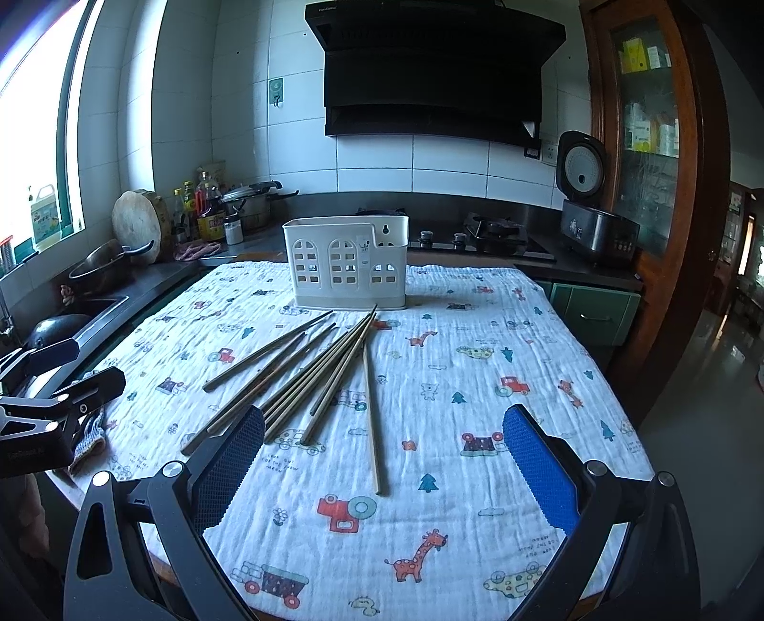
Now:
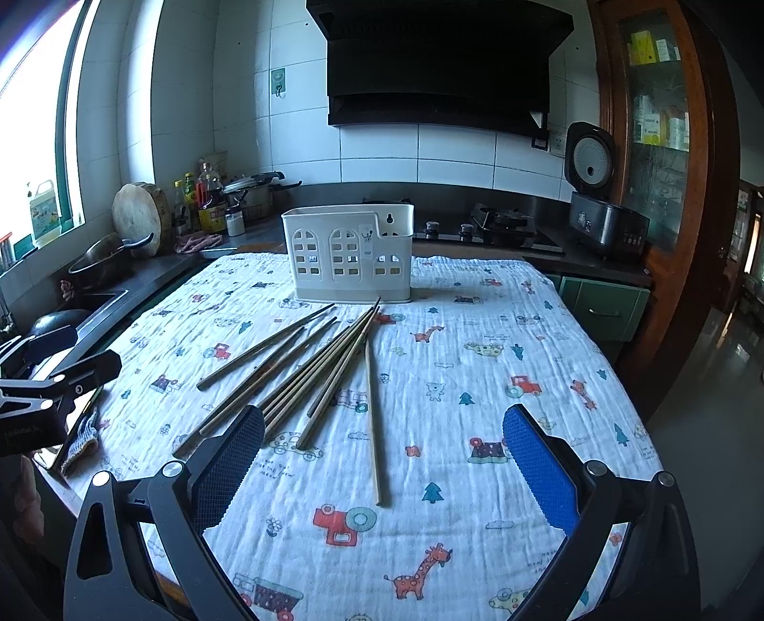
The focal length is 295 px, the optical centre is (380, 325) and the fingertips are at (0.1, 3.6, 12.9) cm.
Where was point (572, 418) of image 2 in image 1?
[559, 415]
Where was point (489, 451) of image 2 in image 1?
[480, 445]
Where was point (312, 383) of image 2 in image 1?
[313, 385]
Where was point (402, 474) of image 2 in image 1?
[399, 466]
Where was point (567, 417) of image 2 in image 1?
[554, 414]
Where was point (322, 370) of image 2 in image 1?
[323, 373]
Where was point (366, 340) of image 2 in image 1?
[363, 345]
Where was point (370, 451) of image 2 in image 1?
[370, 446]
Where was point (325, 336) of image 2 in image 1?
[325, 341]
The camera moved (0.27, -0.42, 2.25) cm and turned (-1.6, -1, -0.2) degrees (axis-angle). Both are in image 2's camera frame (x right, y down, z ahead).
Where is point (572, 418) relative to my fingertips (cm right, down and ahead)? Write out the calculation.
Same point in image 1: (559, 415)
Lens distortion: too large to triangulate
Estimated depth ~ 24.7 cm
Right of the camera ~ 19.8 cm
Down from the camera ~ 9.6 cm
From the fingertips = (right, down, depth) - fingertips = (19.8, 9.6, 24.7) - (0.1, 3.6, 12.9) = (19.7, 6.0, 11.8) cm
Between the fingers? no
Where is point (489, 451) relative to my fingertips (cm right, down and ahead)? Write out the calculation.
Same point in image 1: (480, 445)
Lens distortion: too large to triangulate
Estimated depth ~ 22.8 cm
Right of the camera ~ 9.5 cm
Down from the camera ~ 11.0 cm
From the fingertips = (right, down, depth) - fingertips = (9.5, 11.0, 22.8) - (0.1, 3.6, 12.9) = (9.4, 7.4, 9.9) cm
Between the fingers? no
